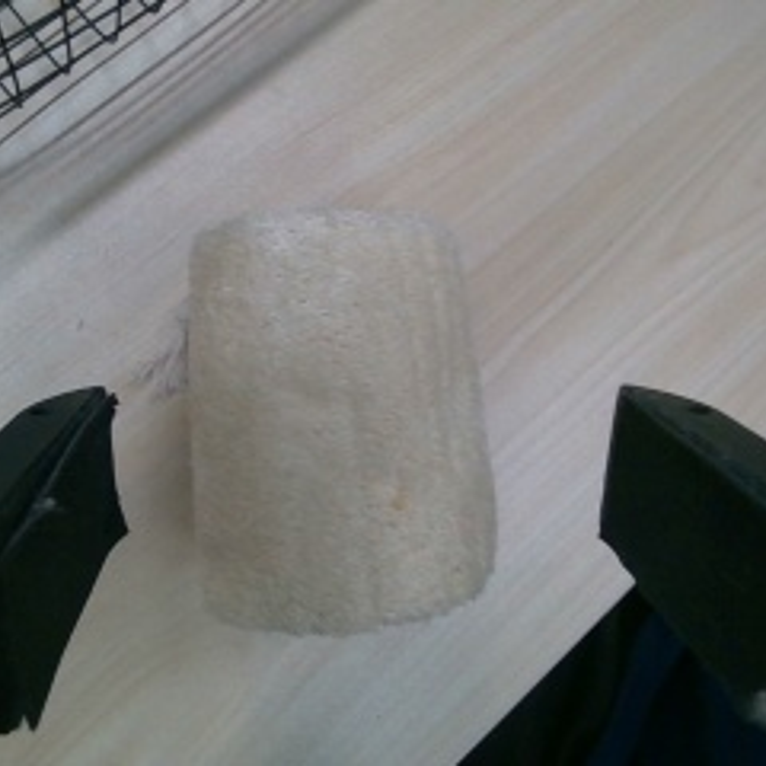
### Measured side to side, is the fuzzy cream roll at column 336, row 438 larger than 80 millimeters?
no

### what depth is the fuzzy cream roll at column 336, row 438 at
A rough figure will do.
125 millimeters

